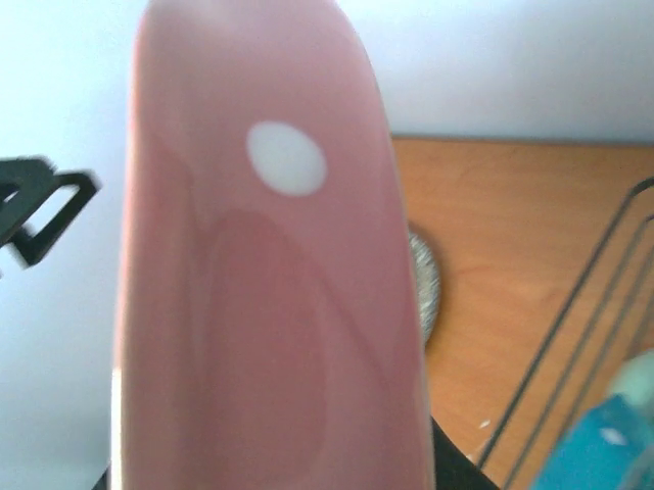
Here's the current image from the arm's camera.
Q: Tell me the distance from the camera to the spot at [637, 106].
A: 40.4 cm
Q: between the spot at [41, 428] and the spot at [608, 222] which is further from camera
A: the spot at [41, 428]
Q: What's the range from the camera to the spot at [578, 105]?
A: 44.4 cm
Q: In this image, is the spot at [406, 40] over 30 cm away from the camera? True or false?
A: true
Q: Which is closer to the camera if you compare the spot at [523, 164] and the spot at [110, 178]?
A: the spot at [523, 164]
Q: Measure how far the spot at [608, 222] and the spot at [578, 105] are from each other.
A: 13.8 cm
